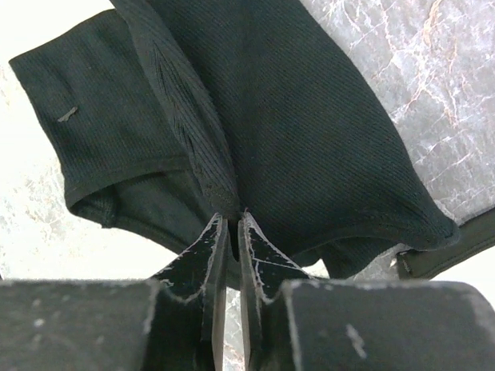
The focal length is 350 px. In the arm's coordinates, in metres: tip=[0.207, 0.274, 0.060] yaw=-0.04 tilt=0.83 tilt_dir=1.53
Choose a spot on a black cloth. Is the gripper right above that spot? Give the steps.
Black cloth: pixel (229, 121)
Spot straight below the gripper: (232, 219)
Offset right in the picture ≈ -0.002 m
Offset up in the picture ≈ 0.045 m
Picture right, in the arm's axes = (cos(yaw), sin(yaw)) = (cos(-0.04), sin(-0.04)) = (0.999, -0.040)
Picture up, in the arm's axes = (-sin(yaw), cos(yaw)) = (0.040, 0.999)
Move = offset right * picture right + offset up * picture up = -0.002 * (0.999, -0.040) + 0.045 * (0.040, 0.999) = (0.000, 0.045) m
New position = tip + move = (0.207, 0.274) + (0.000, 0.045) = (0.207, 0.319) m
Distance to move = sqrt(0.000^2 + 0.045^2) = 0.045 m
Lined up (within 0.02 m)? 0.045 >= 0.02, so no
